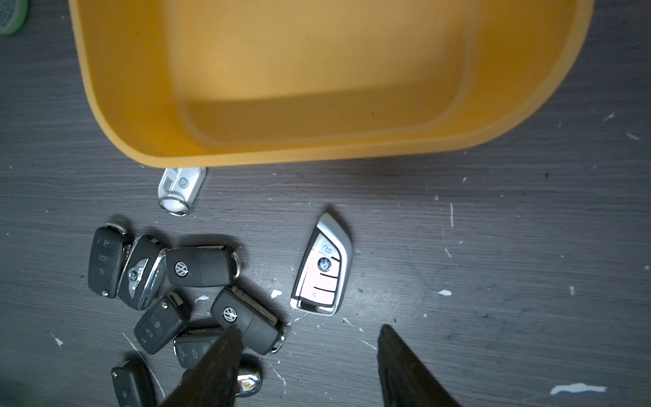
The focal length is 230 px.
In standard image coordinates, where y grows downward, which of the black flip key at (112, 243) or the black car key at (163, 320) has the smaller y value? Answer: the black flip key
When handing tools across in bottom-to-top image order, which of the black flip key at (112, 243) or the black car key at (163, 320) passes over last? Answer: the black flip key
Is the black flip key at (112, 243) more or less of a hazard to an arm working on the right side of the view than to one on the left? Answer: less
